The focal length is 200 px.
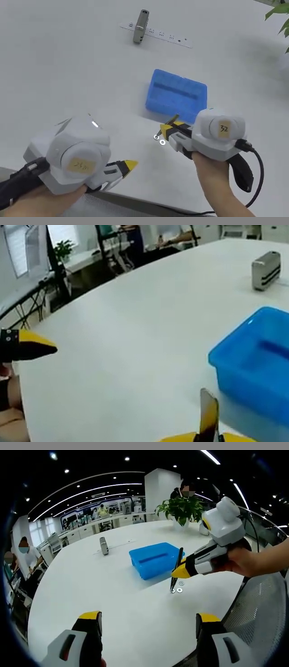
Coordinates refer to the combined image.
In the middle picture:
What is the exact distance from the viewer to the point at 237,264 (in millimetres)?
533

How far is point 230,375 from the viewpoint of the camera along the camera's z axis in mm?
162

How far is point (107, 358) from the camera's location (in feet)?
1.042

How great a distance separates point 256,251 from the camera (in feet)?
2.068

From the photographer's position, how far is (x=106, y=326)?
40.9cm

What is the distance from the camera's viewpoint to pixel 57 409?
25.5 cm

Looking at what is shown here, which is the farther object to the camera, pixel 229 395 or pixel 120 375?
pixel 120 375

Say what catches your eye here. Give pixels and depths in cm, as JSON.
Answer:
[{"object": "container", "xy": [288, 408], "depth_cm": 11.7}]

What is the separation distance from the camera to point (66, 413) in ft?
0.801

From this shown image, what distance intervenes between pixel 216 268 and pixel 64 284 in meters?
0.641

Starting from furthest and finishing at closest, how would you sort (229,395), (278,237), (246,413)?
(278,237) → (229,395) → (246,413)

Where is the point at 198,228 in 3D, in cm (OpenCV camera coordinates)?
(74.7, -167.8, 270.2)

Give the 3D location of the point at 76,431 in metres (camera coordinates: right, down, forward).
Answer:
(-0.094, 0.116, 0.214)

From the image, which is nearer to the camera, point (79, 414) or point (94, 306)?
point (79, 414)

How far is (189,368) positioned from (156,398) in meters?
0.060

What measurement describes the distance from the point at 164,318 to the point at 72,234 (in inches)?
159.21

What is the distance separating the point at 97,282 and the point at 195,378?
236.2 cm

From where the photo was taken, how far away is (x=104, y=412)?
22.7 cm
